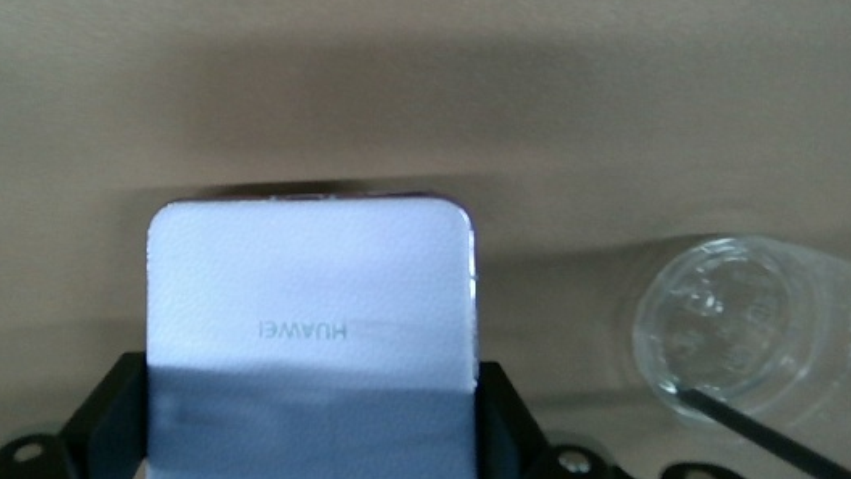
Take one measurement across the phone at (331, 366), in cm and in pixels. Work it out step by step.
Actual size ~ 7.2 cm
Edges: (149, 366), (476, 366)
Size in pixels = 476 - 149 = 327 px
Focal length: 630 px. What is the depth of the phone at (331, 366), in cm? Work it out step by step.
Distance from the camera = focal length * actual size / size in pixels = 630 * 7.2 / 327 = 13.9 cm
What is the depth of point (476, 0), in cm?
16.4
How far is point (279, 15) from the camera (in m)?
0.16
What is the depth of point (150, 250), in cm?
14.2
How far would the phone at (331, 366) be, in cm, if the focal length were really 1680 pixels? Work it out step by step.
Distance from the camera = focal length * actual size / size in pixels = 1680 * 7.2 / 327 = 37.0 cm
